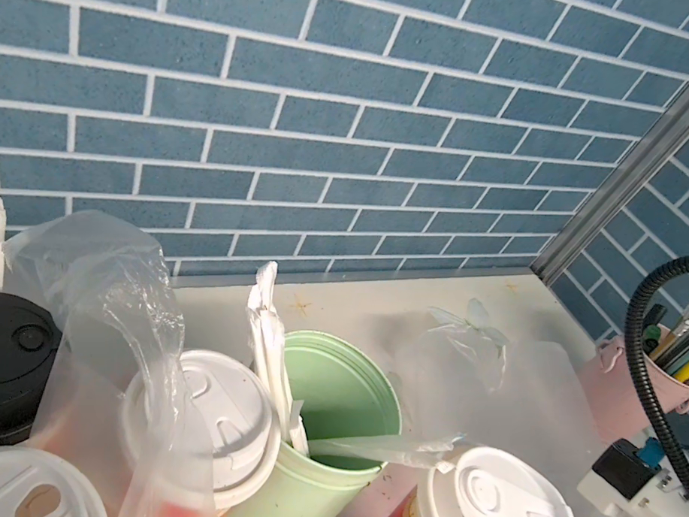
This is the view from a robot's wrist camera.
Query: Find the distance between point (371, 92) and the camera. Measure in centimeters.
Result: 53.9
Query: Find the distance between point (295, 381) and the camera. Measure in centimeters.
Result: 37.9
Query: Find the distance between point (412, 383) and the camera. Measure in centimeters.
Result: 59.2
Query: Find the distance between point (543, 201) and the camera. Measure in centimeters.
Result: 81.9
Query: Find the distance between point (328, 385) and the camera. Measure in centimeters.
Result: 38.4
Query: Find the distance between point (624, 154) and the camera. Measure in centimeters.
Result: 83.0
